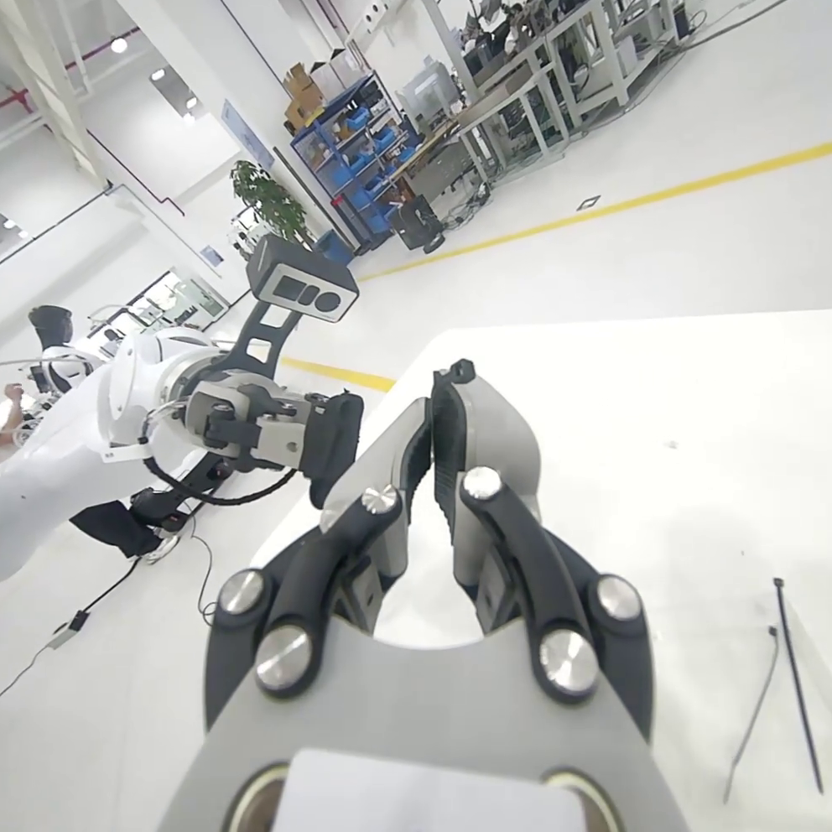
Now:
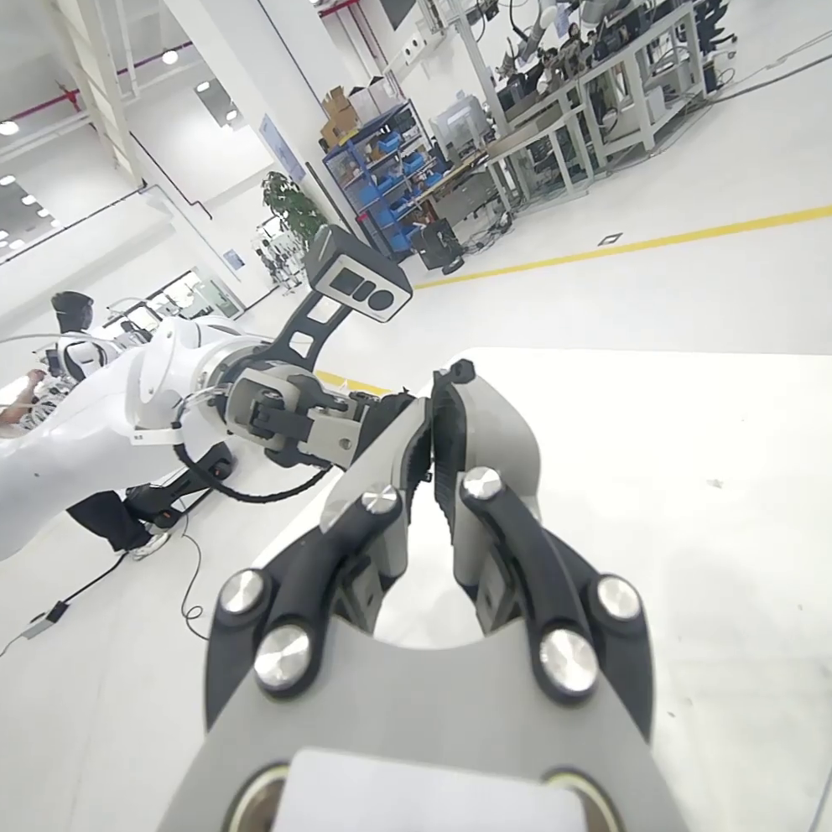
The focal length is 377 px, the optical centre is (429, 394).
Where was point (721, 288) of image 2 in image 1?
[699, 245]
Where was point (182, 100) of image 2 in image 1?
[138, 91]
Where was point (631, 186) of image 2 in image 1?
[607, 145]
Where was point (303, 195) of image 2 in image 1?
[274, 182]
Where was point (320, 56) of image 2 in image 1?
[276, 31]
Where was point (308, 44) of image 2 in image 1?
[261, 19]
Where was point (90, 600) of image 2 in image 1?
[108, 606]
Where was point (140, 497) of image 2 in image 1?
[145, 504]
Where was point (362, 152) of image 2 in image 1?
[330, 131]
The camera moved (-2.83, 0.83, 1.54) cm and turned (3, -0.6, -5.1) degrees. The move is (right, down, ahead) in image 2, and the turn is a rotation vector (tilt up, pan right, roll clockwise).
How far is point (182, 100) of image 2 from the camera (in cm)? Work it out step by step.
In image 1: (138, 91)
Lens distortion: small
With the camera's turn undone = (138, 91) rotated by (-3, 0.6, 5.1) degrees = (182, 101)
Parallax in y = 101 - 100 = 1 px, too small to triangulate
Estimated depth ≈ 556.9 cm
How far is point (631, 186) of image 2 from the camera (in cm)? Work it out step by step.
In image 1: (607, 145)
Lens distortion: small
With the camera's turn undone = (607, 145) rotated by (-3, 0.6, 5.1) degrees = (626, 187)
Parallax in x = 626 - 631 = -5 px, too small to triangulate
Estimated depth ≈ 290.1 cm
